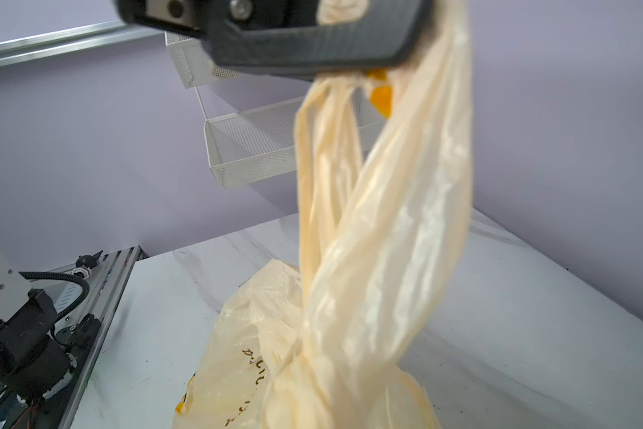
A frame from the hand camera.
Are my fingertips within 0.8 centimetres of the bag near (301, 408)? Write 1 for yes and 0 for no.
0

